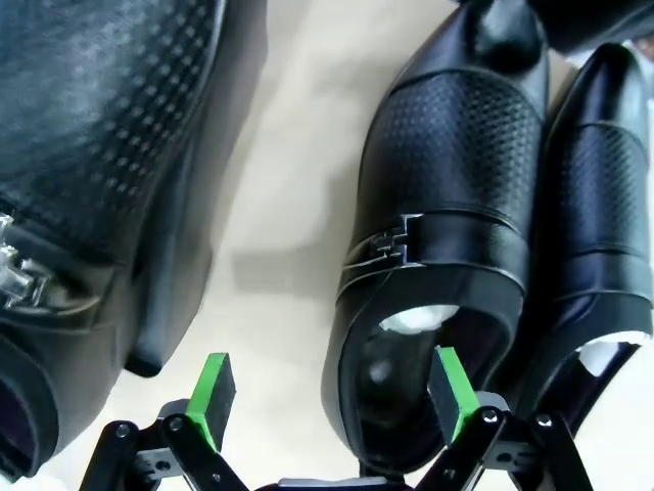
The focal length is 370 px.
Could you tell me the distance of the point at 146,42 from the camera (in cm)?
7.3

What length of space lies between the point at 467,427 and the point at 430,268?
0.199 ft

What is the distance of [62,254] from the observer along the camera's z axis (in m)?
0.076

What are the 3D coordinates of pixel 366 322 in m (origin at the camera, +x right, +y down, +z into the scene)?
(0.017, 0.029, 0.151)

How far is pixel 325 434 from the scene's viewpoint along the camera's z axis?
0.901 feet

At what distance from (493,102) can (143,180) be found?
151 mm

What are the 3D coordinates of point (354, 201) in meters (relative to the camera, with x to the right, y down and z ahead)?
(0.017, -0.031, 0.219)

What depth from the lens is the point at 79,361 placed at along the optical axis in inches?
3.88

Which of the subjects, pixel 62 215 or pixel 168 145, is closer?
pixel 62 215

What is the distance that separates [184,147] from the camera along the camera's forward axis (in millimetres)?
120

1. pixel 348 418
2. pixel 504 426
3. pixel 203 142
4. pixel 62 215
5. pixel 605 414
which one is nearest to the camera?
pixel 62 215

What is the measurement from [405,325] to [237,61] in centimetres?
15.3

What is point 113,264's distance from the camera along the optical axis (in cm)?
10.1

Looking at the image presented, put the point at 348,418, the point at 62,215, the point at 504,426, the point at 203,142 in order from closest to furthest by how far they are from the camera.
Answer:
the point at 62,215
the point at 504,426
the point at 203,142
the point at 348,418

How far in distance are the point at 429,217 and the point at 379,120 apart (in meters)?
0.073

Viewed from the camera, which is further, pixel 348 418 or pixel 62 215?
pixel 348 418

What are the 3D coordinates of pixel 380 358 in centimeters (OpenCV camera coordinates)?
(3.1, 6.0, 20.4)

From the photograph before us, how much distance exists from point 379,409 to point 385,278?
96 mm

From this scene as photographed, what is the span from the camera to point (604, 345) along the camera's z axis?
0.164 m

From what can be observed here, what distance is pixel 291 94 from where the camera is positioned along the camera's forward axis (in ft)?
0.659

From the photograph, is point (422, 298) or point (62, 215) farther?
point (422, 298)

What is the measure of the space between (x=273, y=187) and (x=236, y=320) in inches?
3.69

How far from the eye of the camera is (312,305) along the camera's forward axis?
9.44 inches
